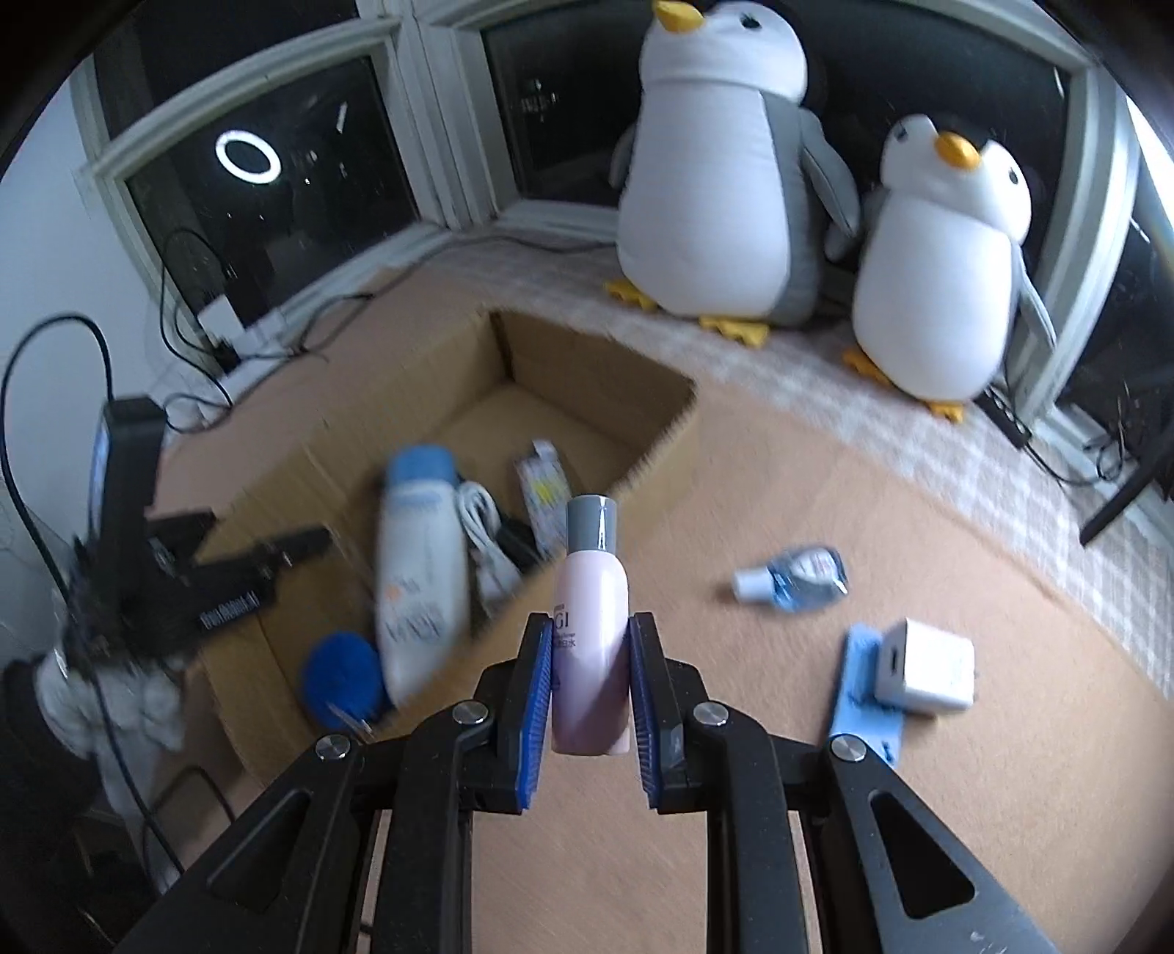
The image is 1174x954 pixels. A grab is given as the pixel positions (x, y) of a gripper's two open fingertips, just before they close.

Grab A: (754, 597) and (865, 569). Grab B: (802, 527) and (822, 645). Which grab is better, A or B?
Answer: B

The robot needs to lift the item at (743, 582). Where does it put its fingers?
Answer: [[772, 525], [817, 651]]

